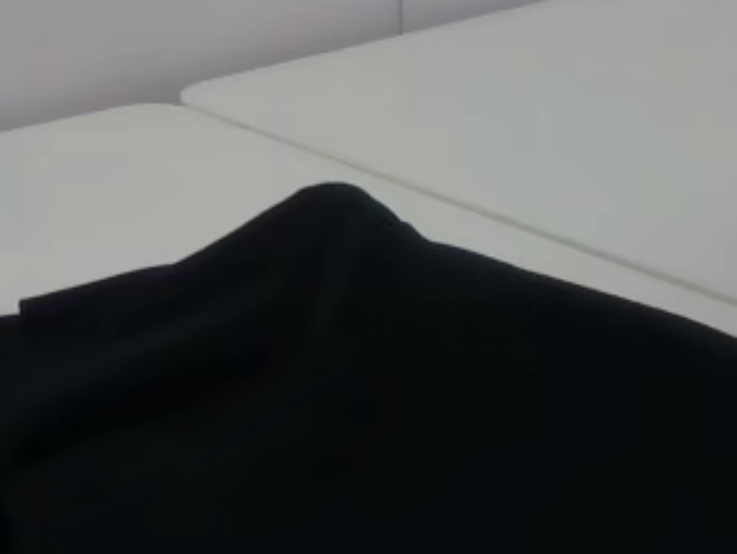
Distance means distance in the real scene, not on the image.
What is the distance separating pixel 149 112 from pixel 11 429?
1.273 ft

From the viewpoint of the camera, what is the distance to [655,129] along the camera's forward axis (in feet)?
2.411

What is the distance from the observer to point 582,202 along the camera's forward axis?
2.109 ft

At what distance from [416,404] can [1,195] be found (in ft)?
0.967

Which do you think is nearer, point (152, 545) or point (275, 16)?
point (152, 545)

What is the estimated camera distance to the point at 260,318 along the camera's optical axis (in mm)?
514

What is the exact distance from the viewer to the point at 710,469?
42.9 cm

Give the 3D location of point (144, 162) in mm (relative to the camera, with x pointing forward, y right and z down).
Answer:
(722, -107, -55)

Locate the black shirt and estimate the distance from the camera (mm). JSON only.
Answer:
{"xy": [464, 525], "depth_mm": 400}

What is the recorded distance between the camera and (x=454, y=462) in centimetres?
43.3

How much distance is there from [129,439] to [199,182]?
0.262 m

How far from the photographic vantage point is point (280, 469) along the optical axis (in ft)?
1.404

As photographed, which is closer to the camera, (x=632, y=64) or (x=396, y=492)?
(x=396, y=492)

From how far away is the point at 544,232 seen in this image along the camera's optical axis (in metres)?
0.611

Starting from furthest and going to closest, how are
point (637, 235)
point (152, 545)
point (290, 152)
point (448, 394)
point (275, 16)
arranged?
1. point (275, 16)
2. point (290, 152)
3. point (637, 235)
4. point (448, 394)
5. point (152, 545)

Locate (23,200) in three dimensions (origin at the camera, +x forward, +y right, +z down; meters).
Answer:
(0.676, -0.155, -0.034)

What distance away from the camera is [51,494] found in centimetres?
41.7

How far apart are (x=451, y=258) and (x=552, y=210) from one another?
3.28 inches
